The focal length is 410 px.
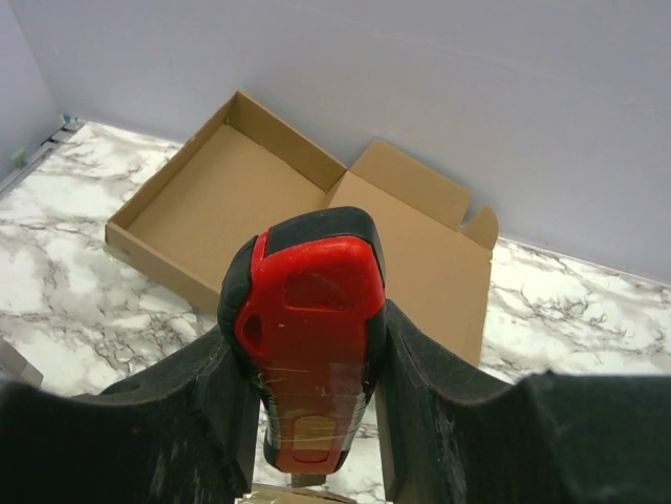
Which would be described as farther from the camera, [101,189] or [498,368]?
[101,189]

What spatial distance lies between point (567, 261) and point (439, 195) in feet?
0.73

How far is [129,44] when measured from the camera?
0.54m

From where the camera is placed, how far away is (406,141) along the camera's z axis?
55.1 centimetres

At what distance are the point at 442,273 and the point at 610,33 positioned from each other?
0.31 m

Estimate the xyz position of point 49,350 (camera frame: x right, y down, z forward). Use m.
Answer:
(-0.303, 0.100, 0.426)

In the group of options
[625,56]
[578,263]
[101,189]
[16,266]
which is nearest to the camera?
[625,56]

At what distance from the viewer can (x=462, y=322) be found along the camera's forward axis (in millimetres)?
508

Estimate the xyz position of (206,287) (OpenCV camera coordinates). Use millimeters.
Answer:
(-132, 32, 407)

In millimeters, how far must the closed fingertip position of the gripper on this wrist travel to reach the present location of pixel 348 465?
314

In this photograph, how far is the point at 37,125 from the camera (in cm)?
62.4

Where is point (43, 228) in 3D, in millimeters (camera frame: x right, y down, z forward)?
(-373, -34, 513)

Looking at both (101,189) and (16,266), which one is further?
(101,189)

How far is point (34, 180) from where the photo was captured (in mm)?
557

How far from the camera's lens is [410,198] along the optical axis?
0.58m

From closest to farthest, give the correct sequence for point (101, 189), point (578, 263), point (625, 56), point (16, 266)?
point (625, 56)
point (16, 266)
point (101, 189)
point (578, 263)

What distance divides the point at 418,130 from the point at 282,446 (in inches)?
18.52

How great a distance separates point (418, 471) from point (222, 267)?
0.45m

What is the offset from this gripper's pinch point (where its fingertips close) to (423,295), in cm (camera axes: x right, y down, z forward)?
(11.0, 3.1, 36.0)

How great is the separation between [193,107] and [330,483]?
1.710 ft

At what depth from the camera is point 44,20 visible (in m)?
0.54

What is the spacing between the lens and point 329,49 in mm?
482

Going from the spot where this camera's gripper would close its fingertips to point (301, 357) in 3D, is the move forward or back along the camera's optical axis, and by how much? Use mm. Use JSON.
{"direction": "back", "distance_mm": 48}

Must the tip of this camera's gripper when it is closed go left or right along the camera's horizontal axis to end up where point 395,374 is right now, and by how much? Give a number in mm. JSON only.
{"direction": "right", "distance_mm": 17}

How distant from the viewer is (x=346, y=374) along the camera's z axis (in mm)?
107

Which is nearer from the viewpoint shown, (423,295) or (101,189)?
(423,295)

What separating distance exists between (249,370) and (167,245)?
1.322ft
